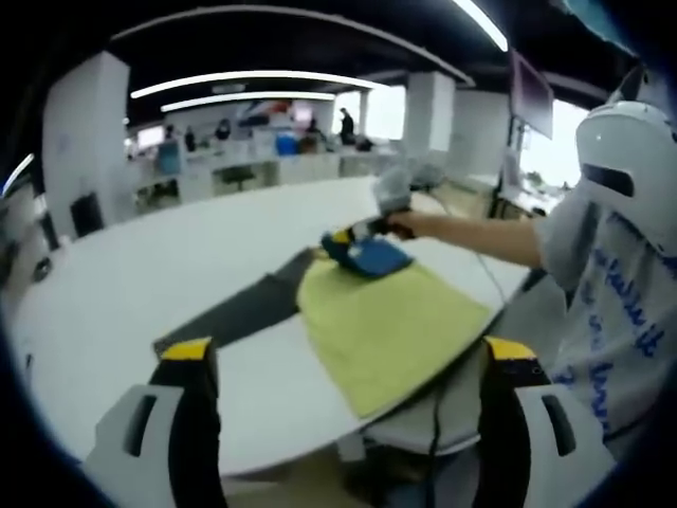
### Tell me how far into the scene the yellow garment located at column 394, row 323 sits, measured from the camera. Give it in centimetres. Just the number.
41.0

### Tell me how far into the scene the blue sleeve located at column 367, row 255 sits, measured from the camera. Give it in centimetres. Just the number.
61.2

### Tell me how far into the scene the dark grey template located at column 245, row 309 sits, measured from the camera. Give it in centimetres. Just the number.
41.4

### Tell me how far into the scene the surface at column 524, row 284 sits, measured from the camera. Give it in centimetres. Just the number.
52.9

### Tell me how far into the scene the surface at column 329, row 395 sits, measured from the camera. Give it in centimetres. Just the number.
27.8

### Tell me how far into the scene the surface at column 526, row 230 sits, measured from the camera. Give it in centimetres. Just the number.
29.3

